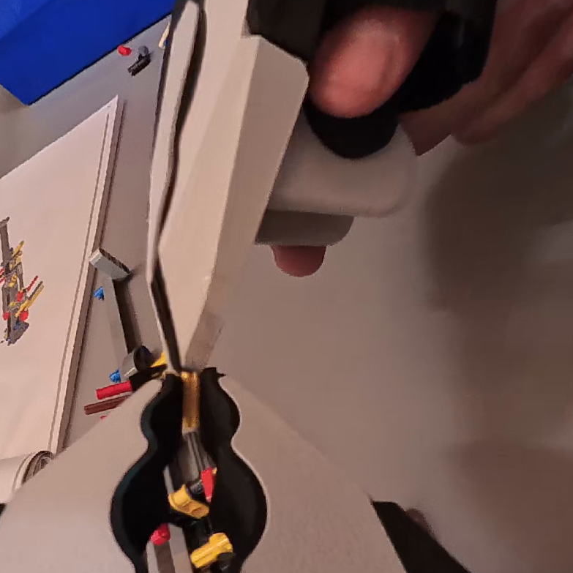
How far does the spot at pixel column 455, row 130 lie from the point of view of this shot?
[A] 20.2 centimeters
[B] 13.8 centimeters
[A]
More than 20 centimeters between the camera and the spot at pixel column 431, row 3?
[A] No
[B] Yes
[A]
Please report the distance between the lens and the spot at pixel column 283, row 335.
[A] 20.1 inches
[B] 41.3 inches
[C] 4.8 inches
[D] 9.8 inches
[D]
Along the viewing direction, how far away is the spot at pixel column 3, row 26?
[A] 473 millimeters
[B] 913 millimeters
[A]
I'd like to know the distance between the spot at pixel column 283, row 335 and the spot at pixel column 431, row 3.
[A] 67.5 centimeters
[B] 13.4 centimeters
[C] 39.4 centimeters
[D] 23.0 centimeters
[B]
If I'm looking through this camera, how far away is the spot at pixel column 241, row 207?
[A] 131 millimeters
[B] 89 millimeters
[A]
